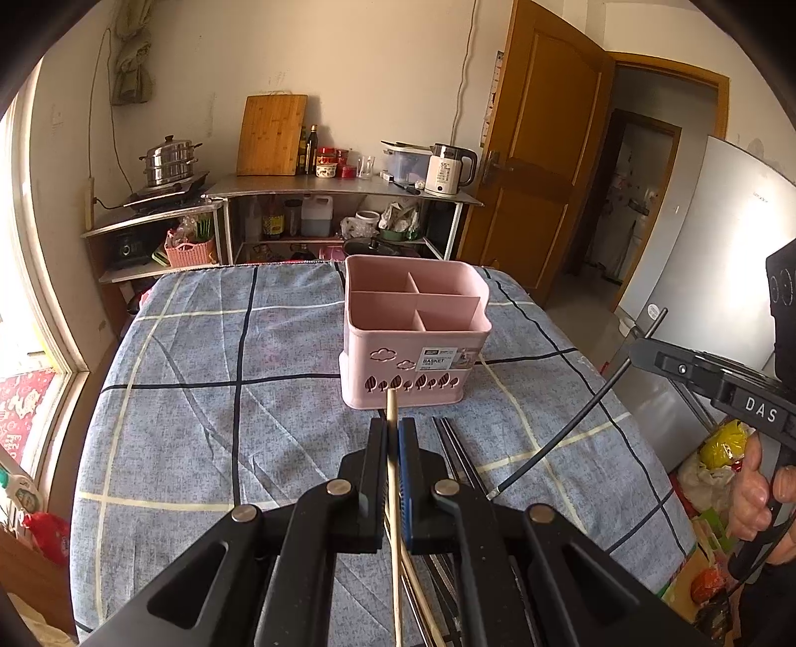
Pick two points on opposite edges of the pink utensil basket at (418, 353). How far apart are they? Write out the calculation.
Actual span ~ 16.9 cm
Edges: (411, 405), (420, 259)
Span in the image = sqrt((420 - 411)**2 + (405 - 259)**2) = 146 px
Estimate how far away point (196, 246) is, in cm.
101.2
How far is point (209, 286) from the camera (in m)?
0.469
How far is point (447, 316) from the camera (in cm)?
33.5
